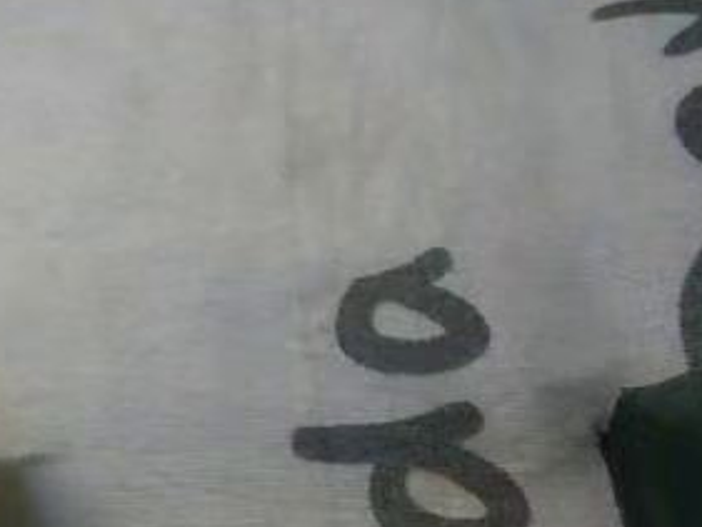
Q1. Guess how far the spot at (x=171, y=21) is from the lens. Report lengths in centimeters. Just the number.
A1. 16.2

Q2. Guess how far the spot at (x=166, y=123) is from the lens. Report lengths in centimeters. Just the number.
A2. 14.1

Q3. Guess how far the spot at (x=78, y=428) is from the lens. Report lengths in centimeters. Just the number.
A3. 10.8

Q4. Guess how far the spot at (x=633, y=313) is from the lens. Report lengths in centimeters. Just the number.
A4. 11.5

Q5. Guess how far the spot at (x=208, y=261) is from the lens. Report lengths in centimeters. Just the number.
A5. 12.2

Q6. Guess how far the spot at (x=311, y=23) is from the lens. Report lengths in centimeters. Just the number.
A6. 15.3

